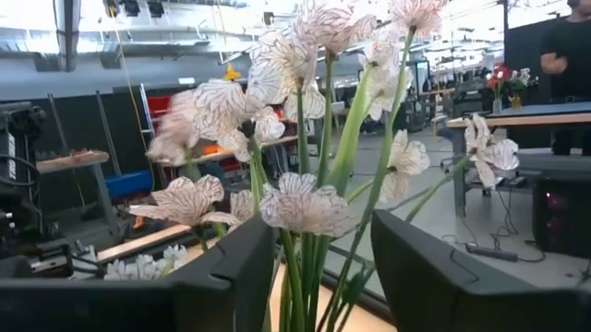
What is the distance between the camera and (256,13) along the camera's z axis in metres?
4.596

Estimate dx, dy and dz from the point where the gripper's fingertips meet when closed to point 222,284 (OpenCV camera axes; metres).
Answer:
(-0.024, 0.003, -0.053)

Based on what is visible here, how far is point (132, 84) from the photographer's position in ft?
13.341

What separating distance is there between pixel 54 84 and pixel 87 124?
2.115 ft

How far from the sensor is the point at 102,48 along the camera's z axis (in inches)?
154.25

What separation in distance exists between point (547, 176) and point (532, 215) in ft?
0.943

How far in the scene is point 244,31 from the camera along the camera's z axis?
14.998 feet

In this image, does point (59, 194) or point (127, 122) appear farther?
point (127, 122)

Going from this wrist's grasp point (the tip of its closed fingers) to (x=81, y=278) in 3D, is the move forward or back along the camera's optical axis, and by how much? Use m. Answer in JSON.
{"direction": "forward", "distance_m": 0.467}

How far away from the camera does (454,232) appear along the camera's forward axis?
2.327m

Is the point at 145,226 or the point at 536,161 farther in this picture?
the point at 536,161

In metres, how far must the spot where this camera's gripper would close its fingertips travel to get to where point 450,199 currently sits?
3.275

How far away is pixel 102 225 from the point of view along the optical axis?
2.669m

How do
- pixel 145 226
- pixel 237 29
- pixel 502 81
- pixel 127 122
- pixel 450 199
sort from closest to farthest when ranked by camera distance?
pixel 145 226 < pixel 502 81 < pixel 450 199 < pixel 127 122 < pixel 237 29

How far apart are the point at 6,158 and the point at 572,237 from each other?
8.611 ft

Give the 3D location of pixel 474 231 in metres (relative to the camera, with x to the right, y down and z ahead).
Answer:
(1.381, 0.494, 2.294)

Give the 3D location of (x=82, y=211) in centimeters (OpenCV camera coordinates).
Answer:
(-218.1, 44.6, 302.8)

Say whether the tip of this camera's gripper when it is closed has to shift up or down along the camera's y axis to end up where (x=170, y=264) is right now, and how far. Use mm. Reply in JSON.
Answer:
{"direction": "down", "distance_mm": 164}

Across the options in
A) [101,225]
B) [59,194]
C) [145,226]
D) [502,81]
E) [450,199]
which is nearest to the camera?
[145,226]

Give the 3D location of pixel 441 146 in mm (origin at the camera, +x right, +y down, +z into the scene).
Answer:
(2261, -341, 4603)

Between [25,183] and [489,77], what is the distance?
2865 mm

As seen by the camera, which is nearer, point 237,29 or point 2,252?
point 2,252

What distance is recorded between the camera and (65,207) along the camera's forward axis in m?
3.474

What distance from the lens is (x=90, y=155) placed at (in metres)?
2.308

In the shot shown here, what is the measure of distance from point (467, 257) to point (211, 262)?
59mm

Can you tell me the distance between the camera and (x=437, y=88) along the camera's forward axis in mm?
4771

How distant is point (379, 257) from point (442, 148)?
4.967 metres
